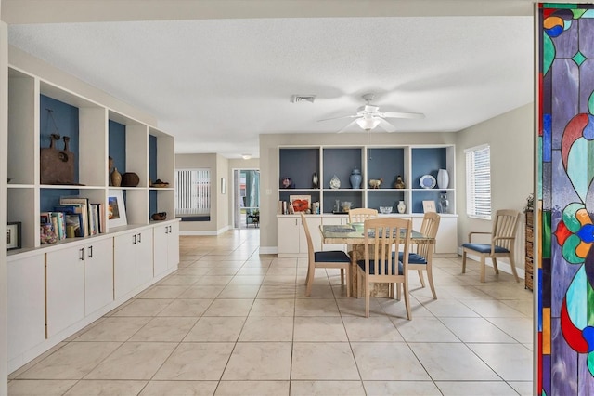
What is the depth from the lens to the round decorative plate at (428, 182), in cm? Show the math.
Edge pixels: (418, 181), (436, 181)
True size across the view ≈ 37.2 cm
Apparent size = 436 - 418 = 18 px
Focal length ≈ 320 px
Distance = focal length · true size / apparent size = 320 · 37.2 / 18 = 661.3 cm
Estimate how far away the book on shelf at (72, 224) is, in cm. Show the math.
Edge pixels: (73, 213), (73, 237)
True size across the view ≈ 23.8 cm
Apparent size = 237 - 213 = 24 px
Distance = focal length · true size / apparent size = 320 · 23.8 / 24 = 317.3 cm
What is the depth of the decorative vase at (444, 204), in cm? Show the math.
Edge pixels: (443, 193), (443, 213)
True size across the view ≈ 42.0 cm
Apparent size = 213 - 193 = 20 px
Distance = focal length · true size / apparent size = 320 · 42.0 / 20 = 672.0 cm
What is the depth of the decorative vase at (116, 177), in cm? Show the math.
Edge pixels: (115, 167), (115, 186)
True size across the view ≈ 24.3 cm
Apparent size = 186 - 167 = 19 px
Distance = focal length · true size / apparent size = 320 · 24.3 / 19 = 409.3 cm
